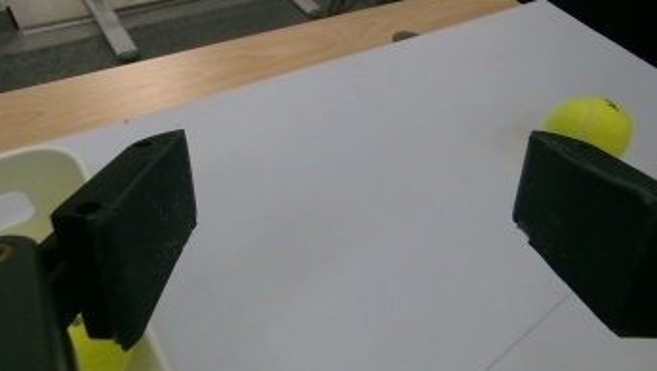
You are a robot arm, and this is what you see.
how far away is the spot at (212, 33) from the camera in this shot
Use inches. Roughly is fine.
65 in.

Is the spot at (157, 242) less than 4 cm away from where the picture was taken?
No.

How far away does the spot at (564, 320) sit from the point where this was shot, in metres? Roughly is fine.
0.28 m.

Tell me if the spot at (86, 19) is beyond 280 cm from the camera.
No.

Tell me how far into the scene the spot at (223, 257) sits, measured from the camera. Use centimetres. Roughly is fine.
27 cm.

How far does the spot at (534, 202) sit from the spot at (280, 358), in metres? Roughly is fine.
0.19 m.

